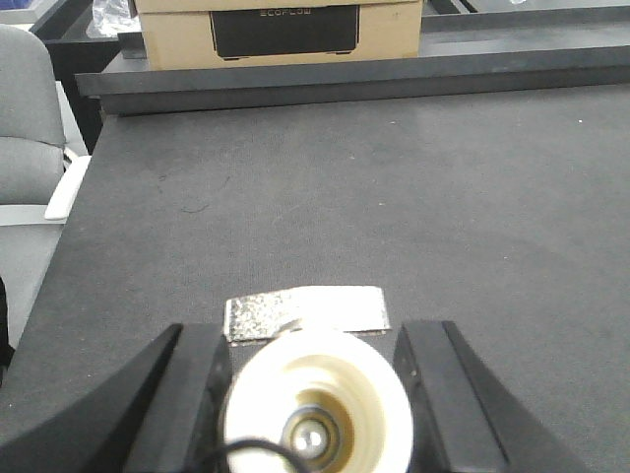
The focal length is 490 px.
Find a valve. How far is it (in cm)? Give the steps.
Pixel: (315, 395)
Endpoints: (225, 400), (408, 400)
Apparent size = 408 - 225 = 183 px
Actual size ≈ 3.5 cm
Depth = focal length * actual size / apparent size = 490 * 3.5 / 183 = 9.4 cm
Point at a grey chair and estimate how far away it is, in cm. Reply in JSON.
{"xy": [25, 119], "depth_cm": 105.7}
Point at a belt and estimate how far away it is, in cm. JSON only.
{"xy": [345, 309], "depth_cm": 14.3}
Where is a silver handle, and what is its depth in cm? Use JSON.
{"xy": [304, 309], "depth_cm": 13.9}
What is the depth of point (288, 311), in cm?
13.8
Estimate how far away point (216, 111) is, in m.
0.886
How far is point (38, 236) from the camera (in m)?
1.168
